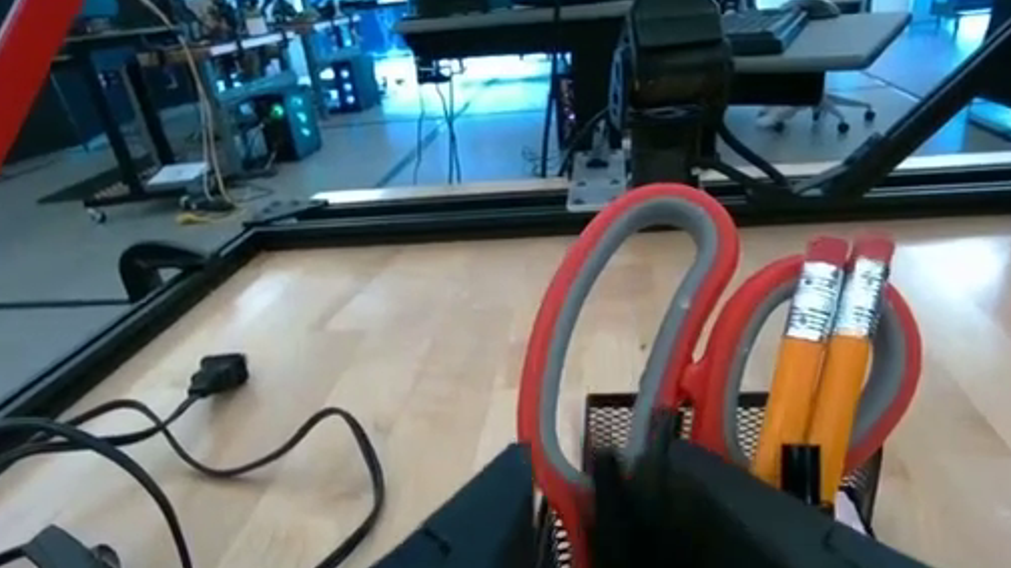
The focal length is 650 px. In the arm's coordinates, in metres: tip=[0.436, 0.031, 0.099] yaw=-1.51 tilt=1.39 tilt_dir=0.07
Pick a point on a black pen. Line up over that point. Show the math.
Black pen: at (801, 472)
Going straight down, the gripper lands at: (596, 463)
Offset right in the image ≈ 0.031 m
Offset up in the image ≈ -0.008 m
Image right, in the arm's axes = (cos(yaw), sin(yaw)) = (cos(-1.51), sin(-1.51)) = (0.061, -0.998)
Image up, in the arm's axes = (-sin(yaw), cos(yaw)) = (0.998, 0.061)
Move = offset right * image right + offset up * image up = 0.031 * (0.061, -0.998) + (-0.008) * (0.998, 0.061) = (-0.006, -0.031) m
Target = tip + move = (0.436, 0.031) + (-0.006, -0.031) = (0.430, 0.000) m
Distance to move = sqrt((-0.006)^2 + (-0.031)^2) = 0.032 m
Lined up before moving (within 0.02 m)? 0.032 >= 0.02, so no
